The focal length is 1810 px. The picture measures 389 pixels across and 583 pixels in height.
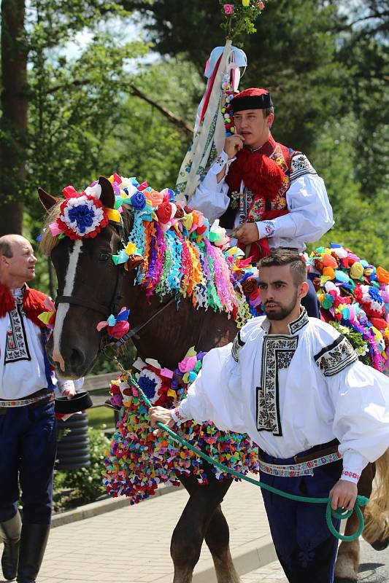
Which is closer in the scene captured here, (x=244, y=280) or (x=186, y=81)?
(x=244, y=280)

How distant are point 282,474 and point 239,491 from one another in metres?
9.83

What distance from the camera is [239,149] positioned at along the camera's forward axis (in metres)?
11.6

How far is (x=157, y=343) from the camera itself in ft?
32.9

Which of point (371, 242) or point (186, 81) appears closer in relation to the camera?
point (371, 242)

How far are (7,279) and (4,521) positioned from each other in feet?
5.30

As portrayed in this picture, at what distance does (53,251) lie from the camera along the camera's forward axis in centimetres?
932

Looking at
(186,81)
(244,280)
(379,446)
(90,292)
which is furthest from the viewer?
(186,81)

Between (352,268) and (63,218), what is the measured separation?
4200mm

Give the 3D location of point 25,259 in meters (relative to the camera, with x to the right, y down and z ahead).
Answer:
(-1.09, -0.20, 11.63)

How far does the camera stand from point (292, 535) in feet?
26.6

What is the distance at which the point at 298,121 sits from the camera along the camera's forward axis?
32312mm

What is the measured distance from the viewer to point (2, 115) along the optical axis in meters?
24.6

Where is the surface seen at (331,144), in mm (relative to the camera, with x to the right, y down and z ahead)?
(2967, -3180, 39062)

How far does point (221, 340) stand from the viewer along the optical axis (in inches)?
404

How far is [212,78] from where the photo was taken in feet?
41.1

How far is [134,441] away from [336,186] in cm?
2979

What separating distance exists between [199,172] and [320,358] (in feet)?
14.2

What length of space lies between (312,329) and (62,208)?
1.94 meters

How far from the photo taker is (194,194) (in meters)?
11.9

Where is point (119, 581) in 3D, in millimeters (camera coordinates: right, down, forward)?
(-500, 1935, 12016)

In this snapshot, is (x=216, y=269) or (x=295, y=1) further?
(x=295, y=1)

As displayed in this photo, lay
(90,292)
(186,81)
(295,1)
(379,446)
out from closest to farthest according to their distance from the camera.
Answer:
(379,446) → (90,292) → (295,1) → (186,81)
